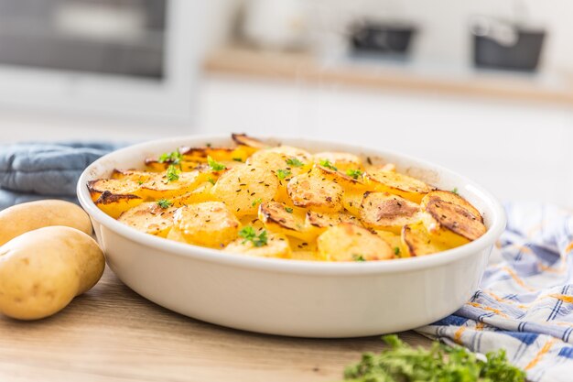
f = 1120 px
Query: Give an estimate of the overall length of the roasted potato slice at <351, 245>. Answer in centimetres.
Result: About 5.1 cm
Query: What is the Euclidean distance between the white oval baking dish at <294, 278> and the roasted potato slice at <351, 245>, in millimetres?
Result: About 53 mm
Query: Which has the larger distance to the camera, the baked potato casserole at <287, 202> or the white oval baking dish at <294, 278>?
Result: The baked potato casserole
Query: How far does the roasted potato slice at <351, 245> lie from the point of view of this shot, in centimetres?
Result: About 75.9 cm
